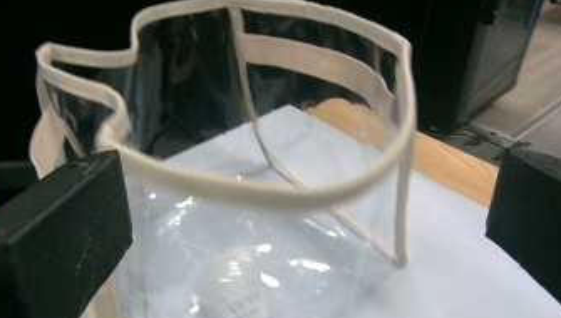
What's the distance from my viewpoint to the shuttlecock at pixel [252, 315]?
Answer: ~30.2 centimeters
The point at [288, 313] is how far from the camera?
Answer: ~30.0 centimeters
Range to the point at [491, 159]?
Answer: ~151.6 centimeters
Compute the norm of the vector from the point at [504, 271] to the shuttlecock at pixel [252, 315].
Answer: ~22.5 centimeters
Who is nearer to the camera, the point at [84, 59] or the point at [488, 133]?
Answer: the point at [84, 59]
